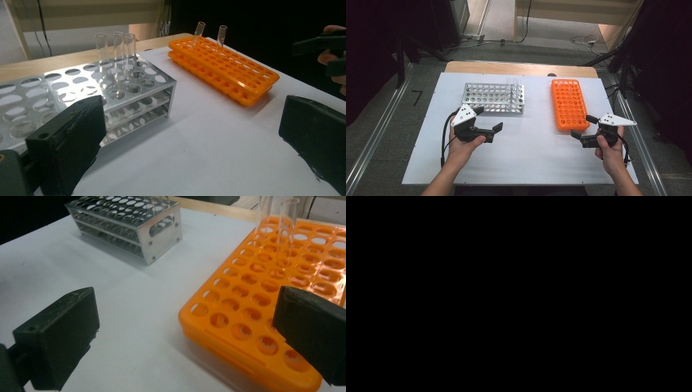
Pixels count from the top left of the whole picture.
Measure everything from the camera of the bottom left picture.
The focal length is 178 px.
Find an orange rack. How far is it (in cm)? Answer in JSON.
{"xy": [269, 294], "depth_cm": 18.1}
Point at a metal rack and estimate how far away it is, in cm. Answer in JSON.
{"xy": [130, 220], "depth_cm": 28.4}
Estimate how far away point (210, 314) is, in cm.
17.4
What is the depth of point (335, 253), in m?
0.21
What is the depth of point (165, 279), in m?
0.29
